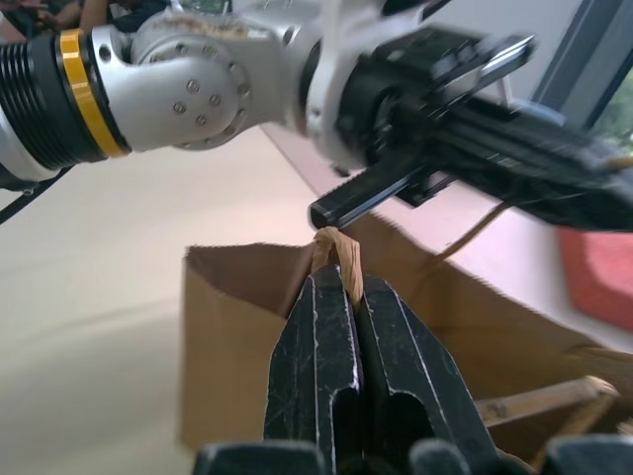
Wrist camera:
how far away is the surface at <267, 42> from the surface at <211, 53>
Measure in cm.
about 2.5 cm
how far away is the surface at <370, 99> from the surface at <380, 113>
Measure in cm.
about 0.7 cm
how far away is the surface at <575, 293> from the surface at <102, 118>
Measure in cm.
about 42.6 cm
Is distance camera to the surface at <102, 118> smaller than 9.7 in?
yes
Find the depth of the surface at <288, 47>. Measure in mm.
about 163 mm
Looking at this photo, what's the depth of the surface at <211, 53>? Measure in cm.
about 16.4 cm
